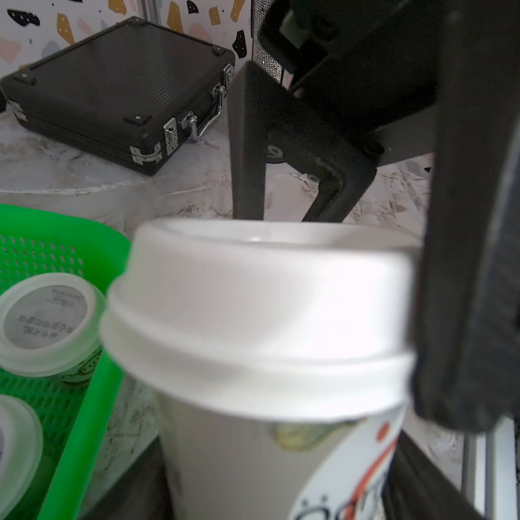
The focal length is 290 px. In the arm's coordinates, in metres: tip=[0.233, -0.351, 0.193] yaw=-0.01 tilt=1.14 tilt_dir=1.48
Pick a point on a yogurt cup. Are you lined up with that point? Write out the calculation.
Yogurt cup: at (41, 322)
Where the gripper would land if lowered vertically: (242, 482)
Offset right in the image ≈ -0.151 m
Offset up in the image ≈ 0.079 m
Image right, in the arm's axes = (cos(yaw), sin(yaw)) = (cos(-0.01), sin(-0.01)) = (1.000, -0.010)
Image up, in the arm's axes = (-sin(yaw), cos(yaw)) = (0.010, 1.000)
Move = offset right · image right + offset up · image up = -0.151 · (1.000, -0.010) + 0.079 · (0.010, 1.000) = (-0.150, 0.081) m
Target = tip + move = (0.233, -0.351) + (-0.150, 0.081) = (0.083, -0.270) m
Length of the move = √((-0.150)² + 0.081²) = 0.170 m
Lined up (within 0.02 m)? 0.170 ≥ 0.02, so no
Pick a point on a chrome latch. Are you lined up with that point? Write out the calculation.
Chrome latch: at (171, 139)
Where the gripper would land if lowered vertically: (242, 482)
Offset right in the image ≈ -0.130 m
Offset up in the image ≈ 0.361 m
Image right, in the arm's axes = (cos(yaw), sin(yaw)) = (cos(-0.01), sin(-0.01)) = (1.000, -0.010)
Image up, in the arm's axes = (-sin(yaw), cos(yaw)) = (0.010, 1.000)
Move = offset right · image right + offset up · image up = -0.130 · (1.000, -0.010) + 0.361 · (0.010, 1.000) = (-0.126, 0.362) m
Target = tip + move = (0.233, -0.351) + (-0.126, 0.362) = (0.107, 0.011) m
Length of the move = √((-0.126)² + 0.362²) = 0.383 m
Lined up (within 0.02 m)? 0.383 ≥ 0.02, so no
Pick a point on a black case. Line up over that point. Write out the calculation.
Black case: at (119, 96)
Where the gripper would land if lowered vertically: (242, 482)
Offset right in the image ≈ -0.199 m
Offset up in the image ≈ 0.389 m
Image right, in the arm's axes = (cos(yaw), sin(yaw)) = (cos(-0.01), sin(-0.01)) = (1.000, -0.010)
Image up, in the arm's axes = (-sin(yaw), cos(yaw)) = (0.010, 1.000)
Move = offset right · image right + offset up · image up = -0.199 · (1.000, -0.010) + 0.389 · (0.010, 1.000) = (-0.195, 0.391) m
Target = tip + move = (0.233, -0.351) + (-0.195, 0.391) = (0.038, 0.040) m
Length of the move = √((-0.195)² + 0.391²) = 0.437 m
Lined up before the move (within 0.02 m)? 0.437 ≥ 0.02, so no
